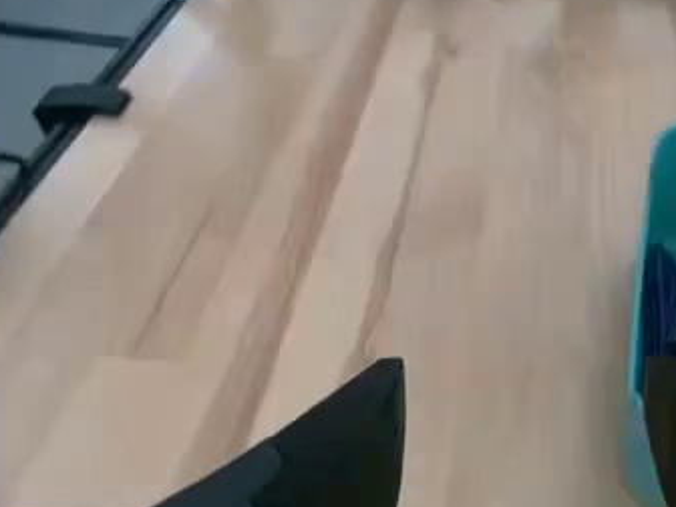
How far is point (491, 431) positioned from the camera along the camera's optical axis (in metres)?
0.29

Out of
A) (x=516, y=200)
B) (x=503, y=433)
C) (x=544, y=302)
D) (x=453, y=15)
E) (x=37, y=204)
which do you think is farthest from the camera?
(x=453, y=15)

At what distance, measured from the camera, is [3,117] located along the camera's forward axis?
1976 millimetres

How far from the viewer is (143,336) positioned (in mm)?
352

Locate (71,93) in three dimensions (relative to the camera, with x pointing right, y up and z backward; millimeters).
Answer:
(-180, 110, -495)

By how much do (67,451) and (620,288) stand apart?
283mm

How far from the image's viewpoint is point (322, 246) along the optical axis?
1.255ft

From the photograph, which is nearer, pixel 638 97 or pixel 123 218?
pixel 123 218

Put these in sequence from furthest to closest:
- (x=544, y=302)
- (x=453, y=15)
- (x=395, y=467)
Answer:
(x=453, y=15) > (x=544, y=302) > (x=395, y=467)

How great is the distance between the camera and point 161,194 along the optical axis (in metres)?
0.42

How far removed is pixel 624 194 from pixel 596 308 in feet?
0.32

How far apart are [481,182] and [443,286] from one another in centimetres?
9.0

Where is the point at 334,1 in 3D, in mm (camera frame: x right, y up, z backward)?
(0, 216, -574)

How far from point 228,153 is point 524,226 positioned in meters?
0.20

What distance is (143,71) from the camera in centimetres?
52.0

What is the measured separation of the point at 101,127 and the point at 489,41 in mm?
293

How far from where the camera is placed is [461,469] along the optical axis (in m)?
0.28

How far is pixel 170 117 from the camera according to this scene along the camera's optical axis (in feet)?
1.57

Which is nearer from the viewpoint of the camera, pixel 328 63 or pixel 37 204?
pixel 37 204

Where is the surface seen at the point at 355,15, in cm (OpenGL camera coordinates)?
(1.6, 19.8, -55.7)

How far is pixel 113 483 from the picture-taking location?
299 mm

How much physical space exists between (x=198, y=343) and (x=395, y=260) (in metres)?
0.11

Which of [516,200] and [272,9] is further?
[272,9]
